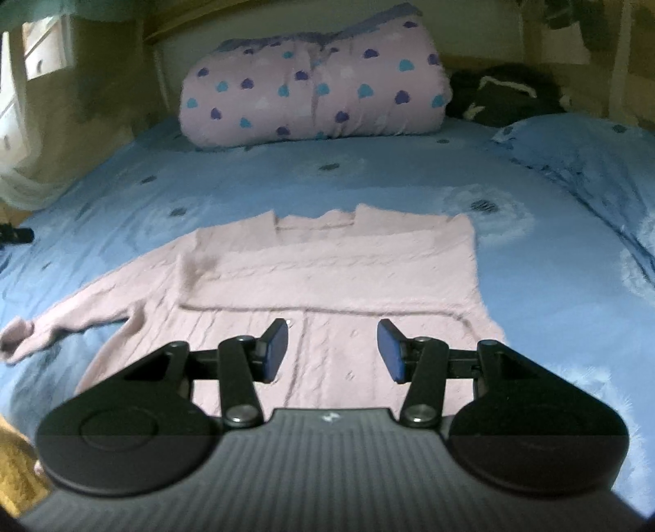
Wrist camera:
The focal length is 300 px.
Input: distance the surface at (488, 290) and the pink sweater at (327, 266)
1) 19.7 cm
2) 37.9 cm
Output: 1
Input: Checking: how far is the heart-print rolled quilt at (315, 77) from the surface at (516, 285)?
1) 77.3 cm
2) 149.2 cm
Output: 1
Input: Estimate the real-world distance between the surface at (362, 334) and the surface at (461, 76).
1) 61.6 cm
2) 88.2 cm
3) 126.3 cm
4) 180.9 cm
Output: 3
